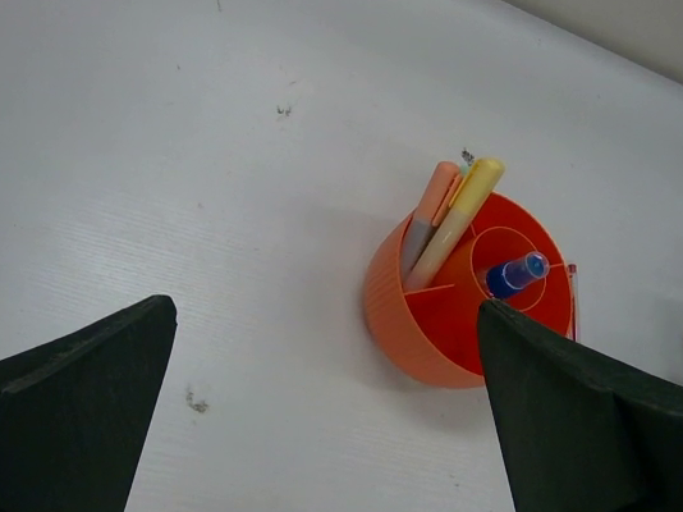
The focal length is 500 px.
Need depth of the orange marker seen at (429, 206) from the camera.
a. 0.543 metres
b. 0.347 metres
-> b
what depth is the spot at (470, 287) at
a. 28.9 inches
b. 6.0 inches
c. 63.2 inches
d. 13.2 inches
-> d
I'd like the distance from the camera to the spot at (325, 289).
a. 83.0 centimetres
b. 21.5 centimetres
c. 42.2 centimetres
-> c
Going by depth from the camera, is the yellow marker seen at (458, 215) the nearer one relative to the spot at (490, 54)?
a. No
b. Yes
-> b
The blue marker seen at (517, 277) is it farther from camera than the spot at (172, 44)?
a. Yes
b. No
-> b
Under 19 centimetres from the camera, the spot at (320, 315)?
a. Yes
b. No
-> b
